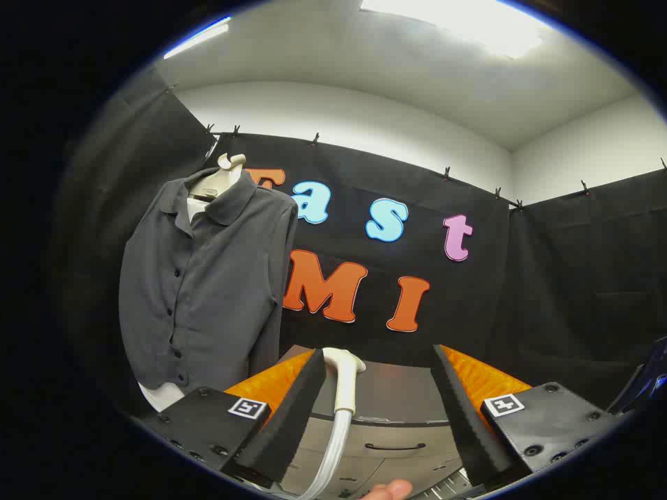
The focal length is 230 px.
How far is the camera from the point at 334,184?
1.22m

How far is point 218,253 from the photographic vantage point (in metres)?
0.43

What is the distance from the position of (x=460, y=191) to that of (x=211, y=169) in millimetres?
1373

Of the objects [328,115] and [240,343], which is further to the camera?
[328,115]

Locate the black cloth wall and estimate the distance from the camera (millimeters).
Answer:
[555,278], 789 millimeters

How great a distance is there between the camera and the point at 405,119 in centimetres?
201.4

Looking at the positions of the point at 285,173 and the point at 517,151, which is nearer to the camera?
the point at 285,173

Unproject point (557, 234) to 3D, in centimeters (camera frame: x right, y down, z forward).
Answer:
(129.8, -13.1, 85.1)

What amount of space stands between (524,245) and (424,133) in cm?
170.2

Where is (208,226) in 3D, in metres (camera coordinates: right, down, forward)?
(-0.277, -0.060, 0.445)

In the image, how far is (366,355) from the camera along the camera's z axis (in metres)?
1.06

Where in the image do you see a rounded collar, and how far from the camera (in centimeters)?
(231,204), 45.1 centimeters

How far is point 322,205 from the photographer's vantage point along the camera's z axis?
3.898ft

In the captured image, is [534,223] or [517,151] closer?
[534,223]

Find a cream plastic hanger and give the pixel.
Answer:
(221,177)

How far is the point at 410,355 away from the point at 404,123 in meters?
2.44

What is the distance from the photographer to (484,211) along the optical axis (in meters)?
1.23

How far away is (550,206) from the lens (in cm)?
94.6

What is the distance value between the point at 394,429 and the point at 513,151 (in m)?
3.31

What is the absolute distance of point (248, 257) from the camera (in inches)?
17.08
